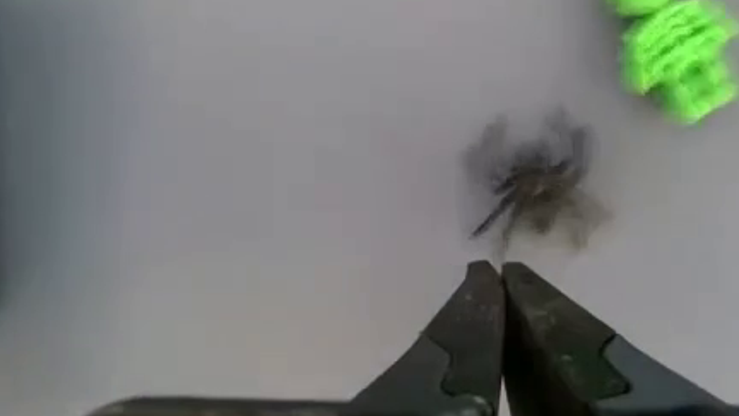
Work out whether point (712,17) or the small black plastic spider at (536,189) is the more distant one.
small black plastic spider at (536,189)
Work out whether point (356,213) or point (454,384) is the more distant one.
point (356,213)
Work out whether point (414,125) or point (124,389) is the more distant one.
point (124,389)
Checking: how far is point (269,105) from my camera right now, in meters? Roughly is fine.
0.12
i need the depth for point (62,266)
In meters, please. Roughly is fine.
0.14
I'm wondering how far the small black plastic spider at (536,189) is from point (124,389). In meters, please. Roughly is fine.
0.12
